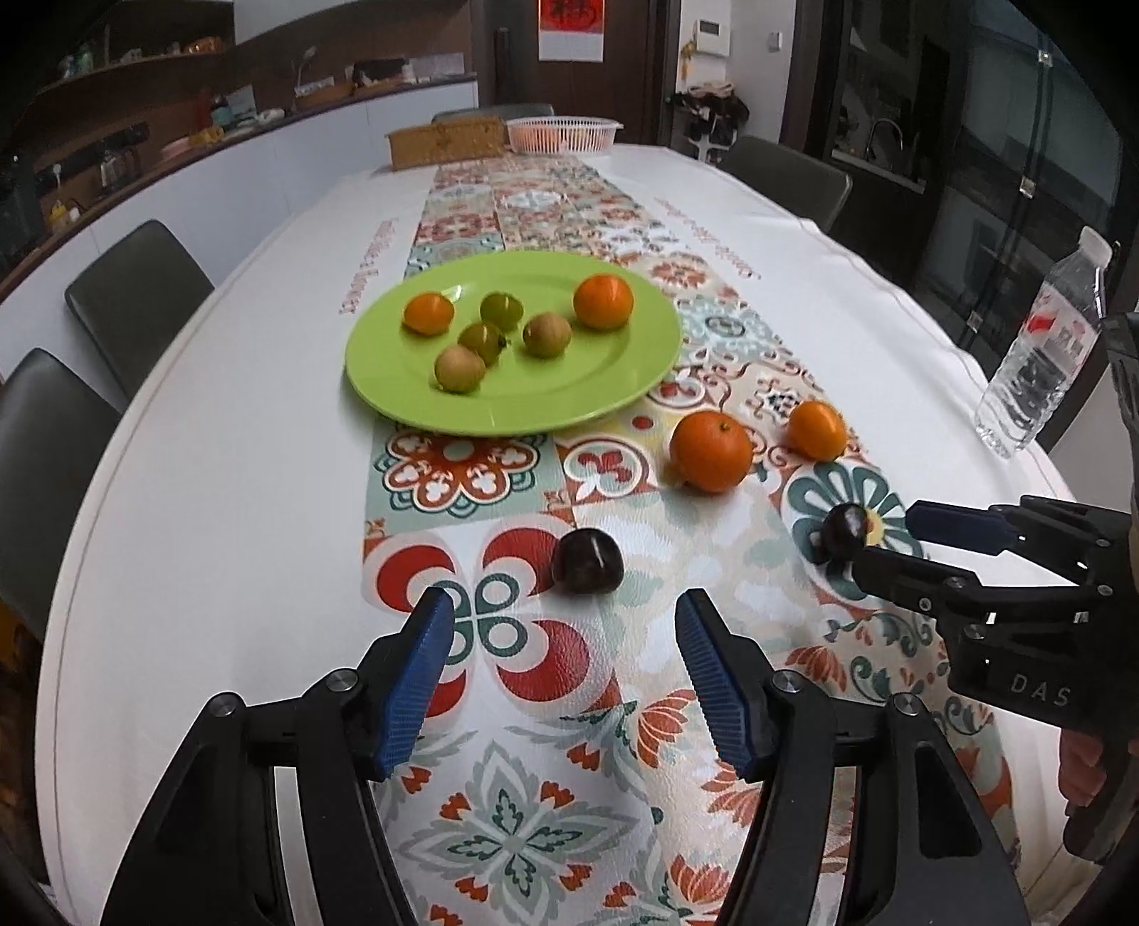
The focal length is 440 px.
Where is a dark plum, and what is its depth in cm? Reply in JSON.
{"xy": [586, 562], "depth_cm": 16.1}
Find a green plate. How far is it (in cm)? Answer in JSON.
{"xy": [606, 388], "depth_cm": 22.8}
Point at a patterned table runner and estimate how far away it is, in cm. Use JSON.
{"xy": [513, 818], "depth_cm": 12.0}
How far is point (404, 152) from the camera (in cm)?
70.5
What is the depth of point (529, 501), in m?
0.203
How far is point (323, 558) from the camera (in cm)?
18.2
